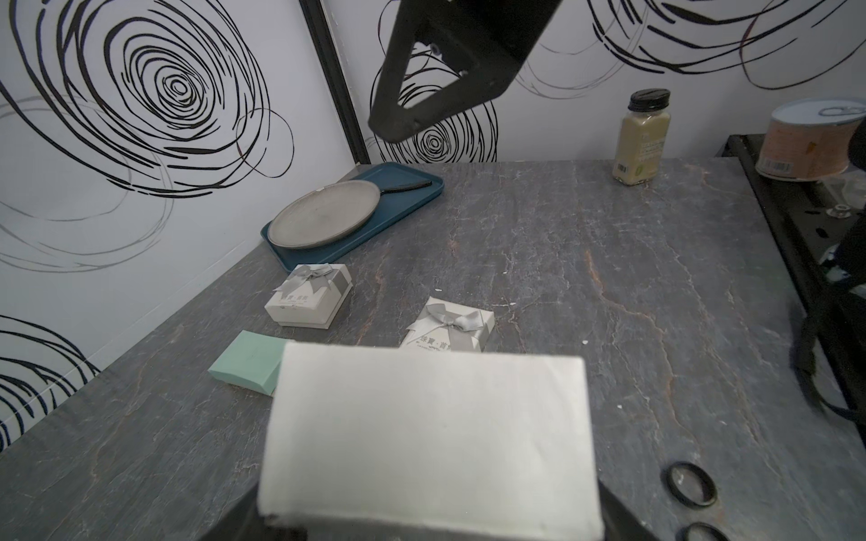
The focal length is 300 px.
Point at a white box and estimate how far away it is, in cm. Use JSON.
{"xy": [434, 341], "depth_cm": 28.7}
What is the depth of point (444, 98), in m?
0.149
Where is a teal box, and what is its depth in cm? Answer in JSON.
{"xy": [245, 367], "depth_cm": 30.5}
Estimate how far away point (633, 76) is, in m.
0.473
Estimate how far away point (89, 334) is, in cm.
41.3
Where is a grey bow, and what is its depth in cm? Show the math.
Location: (464, 325)
Edge pixels: (415, 321), (488, 333)
Size in pixels = sqrt((488 - 415)^2 + (333 - 321)^2) = 74 px
True size: about 7.3 cm
Distance from the camera = focal length * true size / size in pixels = 300 * 7.3 / 74 = 29.6 cm
